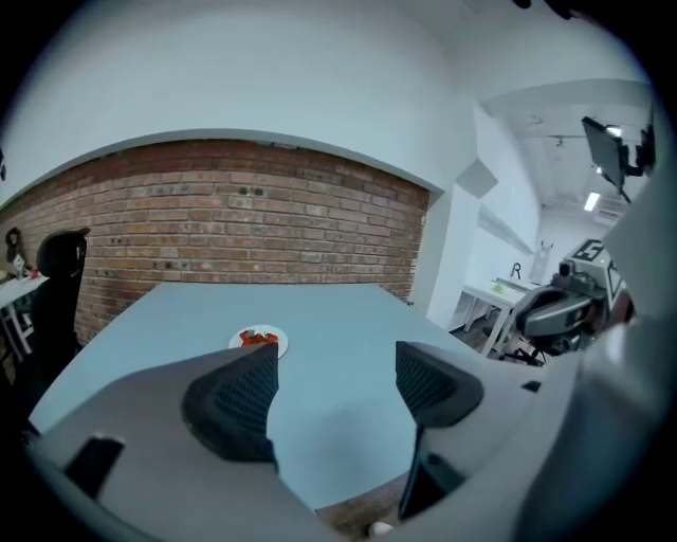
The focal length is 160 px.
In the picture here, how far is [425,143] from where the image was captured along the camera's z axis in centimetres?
70.6

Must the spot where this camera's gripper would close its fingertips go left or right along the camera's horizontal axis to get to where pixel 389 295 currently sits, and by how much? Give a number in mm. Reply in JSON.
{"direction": "right", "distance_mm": 264}

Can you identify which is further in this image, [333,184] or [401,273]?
[401,273]

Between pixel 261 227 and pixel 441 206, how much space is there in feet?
3.539

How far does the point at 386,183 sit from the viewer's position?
84.9cm

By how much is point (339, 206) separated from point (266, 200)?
14.04 inches

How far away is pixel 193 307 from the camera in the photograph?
1.453 ft

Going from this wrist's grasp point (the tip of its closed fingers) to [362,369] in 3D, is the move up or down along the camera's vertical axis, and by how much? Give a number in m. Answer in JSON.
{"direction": "down", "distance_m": 0.188}

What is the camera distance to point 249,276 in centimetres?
71.1

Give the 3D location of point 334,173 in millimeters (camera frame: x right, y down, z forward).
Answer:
(-22, -486, 730)

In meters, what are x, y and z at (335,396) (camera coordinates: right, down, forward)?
(-0.006, 0.253, 0.269)

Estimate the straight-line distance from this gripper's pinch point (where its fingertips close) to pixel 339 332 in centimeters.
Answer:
39.3

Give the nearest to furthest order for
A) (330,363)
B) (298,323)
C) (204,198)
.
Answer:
(330,363)
(298,323)
(204,198)

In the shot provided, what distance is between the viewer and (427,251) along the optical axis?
3.347ft

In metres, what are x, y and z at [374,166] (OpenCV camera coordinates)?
(0.186, -0.535, 0.734)

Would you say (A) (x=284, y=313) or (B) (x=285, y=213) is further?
(B) (x=285, y=213)

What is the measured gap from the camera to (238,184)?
0.588 metres

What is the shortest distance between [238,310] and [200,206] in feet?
1.639

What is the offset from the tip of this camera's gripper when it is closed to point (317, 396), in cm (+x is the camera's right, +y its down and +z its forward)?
(-5.0, 19.6, 15.4)

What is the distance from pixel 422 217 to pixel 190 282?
1430 mm

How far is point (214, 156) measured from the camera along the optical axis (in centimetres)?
50.6

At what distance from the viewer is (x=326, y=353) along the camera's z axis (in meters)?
0.386

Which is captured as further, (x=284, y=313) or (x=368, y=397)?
(x=284, y=313)

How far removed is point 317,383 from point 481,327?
2822 mm

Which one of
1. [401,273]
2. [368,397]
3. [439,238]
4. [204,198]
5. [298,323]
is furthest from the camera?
[401,273]

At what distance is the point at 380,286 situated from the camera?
3.363ft

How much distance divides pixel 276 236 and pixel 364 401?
27.82 inches
